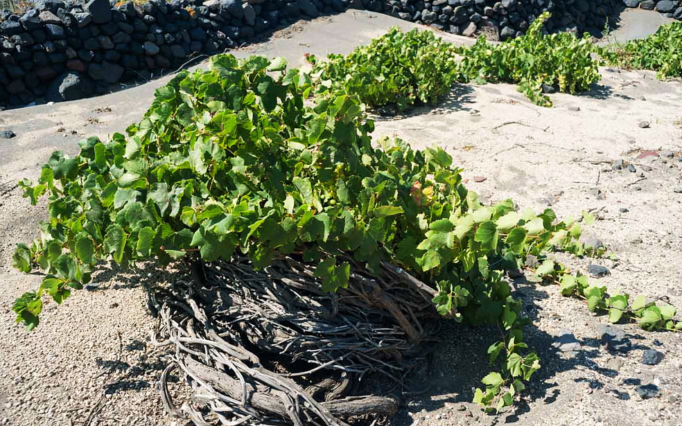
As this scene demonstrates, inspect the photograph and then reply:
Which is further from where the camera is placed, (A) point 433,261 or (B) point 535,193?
(B) point 535,193

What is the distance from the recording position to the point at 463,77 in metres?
5.72

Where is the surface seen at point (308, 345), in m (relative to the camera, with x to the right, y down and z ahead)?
(-0.11, 0.45, 1.80)

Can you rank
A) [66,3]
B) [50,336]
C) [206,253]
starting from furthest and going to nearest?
1. [66,3]
2. [50,336]
3. [206,253]

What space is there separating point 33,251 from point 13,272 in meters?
0.52

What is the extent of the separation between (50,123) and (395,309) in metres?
4.67

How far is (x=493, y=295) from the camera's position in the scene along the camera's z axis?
6.35ft

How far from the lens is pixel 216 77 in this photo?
195 centimetres

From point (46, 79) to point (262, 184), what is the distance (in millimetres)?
6987

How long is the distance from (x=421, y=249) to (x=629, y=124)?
12.5 feet

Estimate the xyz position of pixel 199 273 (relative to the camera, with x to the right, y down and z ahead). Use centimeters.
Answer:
(-53, 23, 203)

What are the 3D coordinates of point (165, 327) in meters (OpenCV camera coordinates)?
(-0.67, 0.44, 2.05)

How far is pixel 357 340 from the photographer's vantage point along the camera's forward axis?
179cm

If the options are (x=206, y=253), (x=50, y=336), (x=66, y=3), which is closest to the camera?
(x=206, y=253)

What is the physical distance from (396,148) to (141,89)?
564cm

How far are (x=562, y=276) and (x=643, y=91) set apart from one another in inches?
172

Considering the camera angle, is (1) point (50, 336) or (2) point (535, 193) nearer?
(1) point (50, 336)

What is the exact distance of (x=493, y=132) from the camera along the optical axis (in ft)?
14.5

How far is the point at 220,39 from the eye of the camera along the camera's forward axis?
878 centimetres

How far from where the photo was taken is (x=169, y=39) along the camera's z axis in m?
8.19

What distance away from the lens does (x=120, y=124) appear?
5.22 metres

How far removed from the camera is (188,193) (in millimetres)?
1659

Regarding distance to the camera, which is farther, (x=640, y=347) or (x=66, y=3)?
(x=66, y=3)
